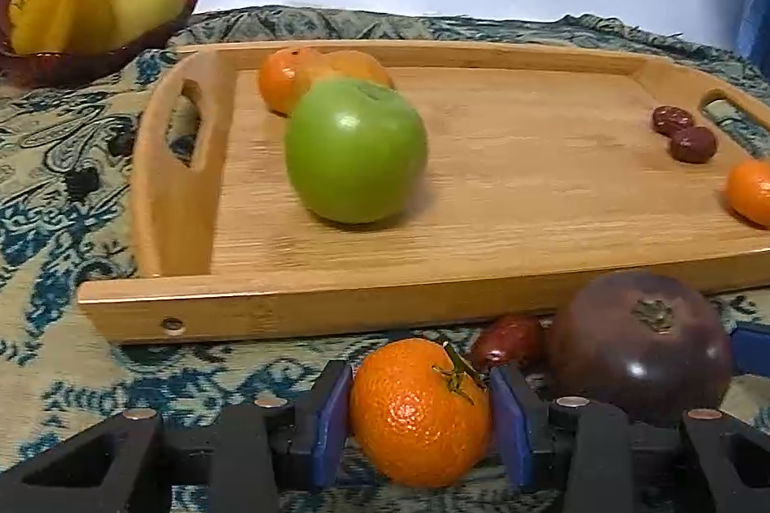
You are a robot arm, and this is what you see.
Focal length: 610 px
Across the image, toward the wooden tray at pixel (509, 278), which way does the green apple at pixel (357, 150) need to go? Left or right?
Right
Is the width of the green apple at pixel (357, 150) under 40 millimeters?
No
The green apple at pixel (357, 150) stays where it is. Does the stemmed tangerine at pixel (422, 412) need to move up or down in the image to get there?
Up
which way does the green apple at pixel (357, 150) move in the image to get to the wooden tray at pixel (509, 278), up or down?
Down
If the robot picked up the wooden tray at pixel (509, 278) and carried it to the stemmed tangerine at pixel (422, 412), would that object end up farther from the camera or closer to it than where it started?
Closer
If the gripper picked up the green apple at pixel (357, 150), would it bring it closer to the camera or farther from the camera to place it at the stemmed tangerine at pixel (422, 412)?
Closer
